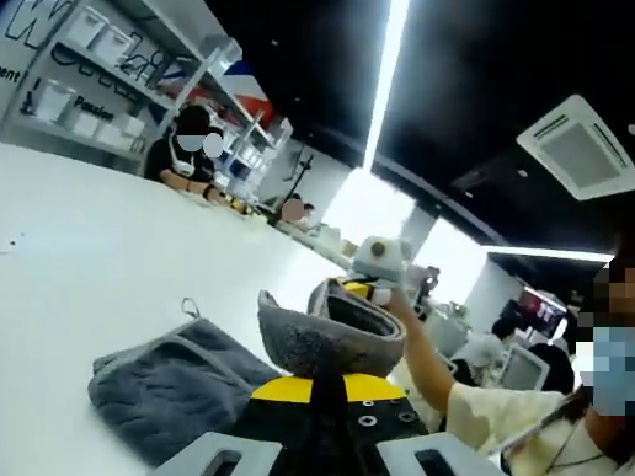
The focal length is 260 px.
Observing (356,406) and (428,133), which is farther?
(428,133)

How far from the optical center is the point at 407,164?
474.5 centimetres

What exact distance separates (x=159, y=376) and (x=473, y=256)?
6.857 meters

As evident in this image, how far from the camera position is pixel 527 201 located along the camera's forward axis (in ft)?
9.568

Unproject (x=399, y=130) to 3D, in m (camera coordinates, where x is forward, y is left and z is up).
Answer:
(3.753, -1.272, 1.712)

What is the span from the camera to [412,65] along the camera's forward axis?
2.198 metres

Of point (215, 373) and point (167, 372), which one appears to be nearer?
point (167, 372)

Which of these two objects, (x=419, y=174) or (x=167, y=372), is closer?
(x=167, y=372)

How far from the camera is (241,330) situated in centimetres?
39.1

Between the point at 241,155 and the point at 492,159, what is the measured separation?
355.5 centimetres

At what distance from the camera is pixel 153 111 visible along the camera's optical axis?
232.9 cm

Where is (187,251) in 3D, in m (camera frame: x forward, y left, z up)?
(0.571, 0.311, -0.028)

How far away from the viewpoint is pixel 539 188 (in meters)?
2.453

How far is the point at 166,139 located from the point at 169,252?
120.7 centimetres

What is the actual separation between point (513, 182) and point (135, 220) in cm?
397.3

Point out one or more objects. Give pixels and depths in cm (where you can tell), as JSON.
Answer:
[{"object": "grey towel", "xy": [192, 375], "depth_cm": 21.3}, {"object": "white table", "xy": [38, 283]}]

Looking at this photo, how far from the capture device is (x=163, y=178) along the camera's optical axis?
1.202 metres

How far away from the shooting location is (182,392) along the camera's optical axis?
7.23 inches
